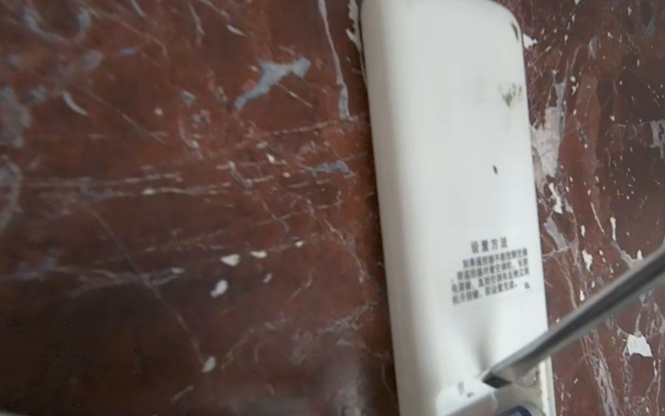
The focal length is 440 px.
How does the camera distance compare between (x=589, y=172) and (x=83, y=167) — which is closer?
(x=83, y=167)

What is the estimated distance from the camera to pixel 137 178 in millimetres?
96

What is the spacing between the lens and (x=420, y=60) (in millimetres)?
112

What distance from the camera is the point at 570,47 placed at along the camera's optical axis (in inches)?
7.04

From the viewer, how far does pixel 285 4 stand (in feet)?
0.376

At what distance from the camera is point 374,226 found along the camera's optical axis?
4.74 inches

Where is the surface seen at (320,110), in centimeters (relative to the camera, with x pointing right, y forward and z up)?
(-0.2, 11.6, 2.2)

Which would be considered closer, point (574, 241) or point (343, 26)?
point (343, 26)

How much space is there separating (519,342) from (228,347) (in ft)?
0.259

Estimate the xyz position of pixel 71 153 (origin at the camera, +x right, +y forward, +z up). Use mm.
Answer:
(-45, 91, 9)

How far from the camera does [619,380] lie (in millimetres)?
175

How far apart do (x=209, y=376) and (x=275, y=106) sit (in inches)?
2.27

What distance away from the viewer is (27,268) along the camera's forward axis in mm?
86

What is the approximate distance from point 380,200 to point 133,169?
5.5 cm

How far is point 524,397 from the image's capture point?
12.1 centimetres

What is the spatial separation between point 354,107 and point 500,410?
0.293 feet

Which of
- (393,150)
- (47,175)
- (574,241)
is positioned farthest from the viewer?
(574,241)

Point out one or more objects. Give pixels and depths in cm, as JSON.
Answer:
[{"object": "remote control", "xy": [451, 177], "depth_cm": 11.3}]
